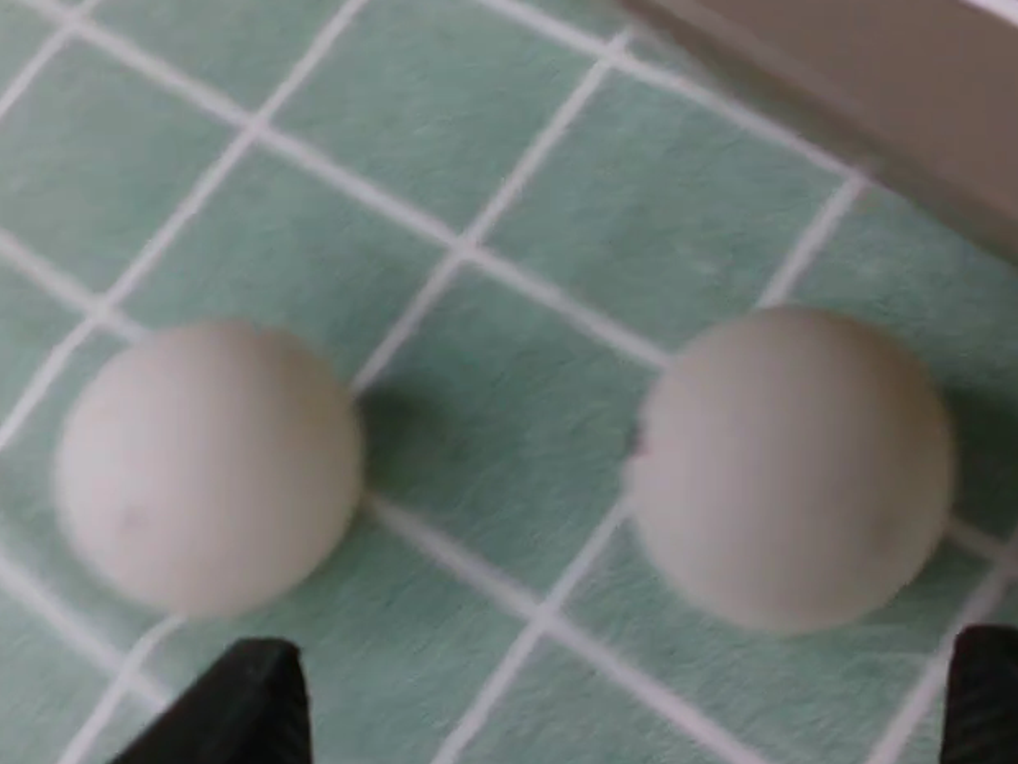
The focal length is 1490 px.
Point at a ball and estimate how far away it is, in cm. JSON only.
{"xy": [214, 432], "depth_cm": 19.8}
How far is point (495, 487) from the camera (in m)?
0.222
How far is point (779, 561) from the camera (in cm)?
18.0
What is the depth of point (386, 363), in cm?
23.5
